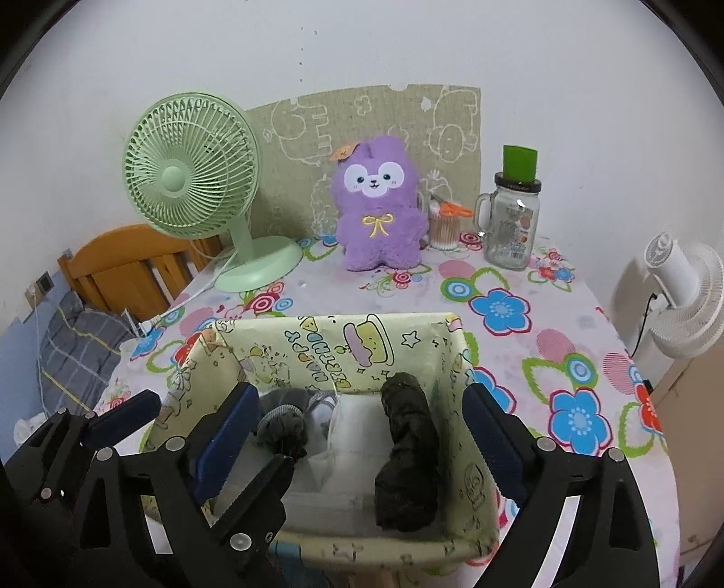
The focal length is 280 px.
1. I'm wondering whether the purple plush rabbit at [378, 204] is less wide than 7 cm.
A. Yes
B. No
B
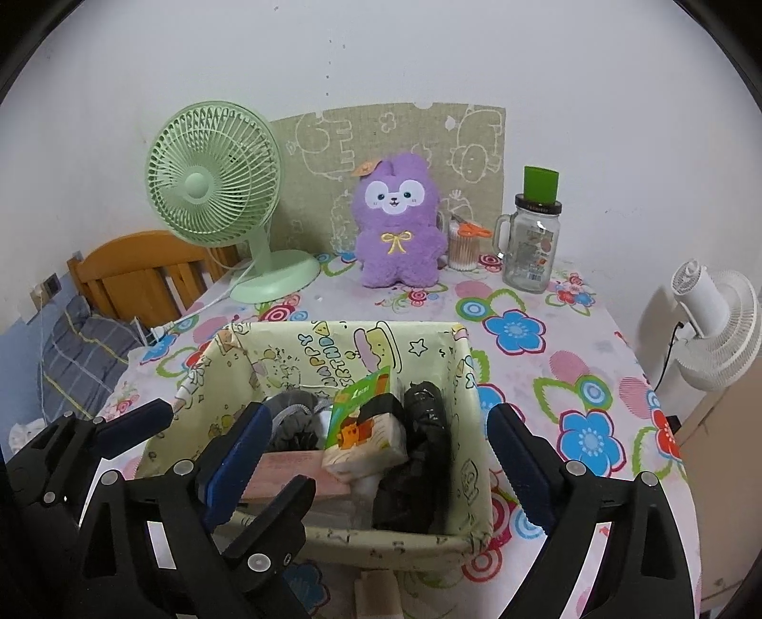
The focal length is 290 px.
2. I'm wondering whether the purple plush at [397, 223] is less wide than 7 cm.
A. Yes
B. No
B
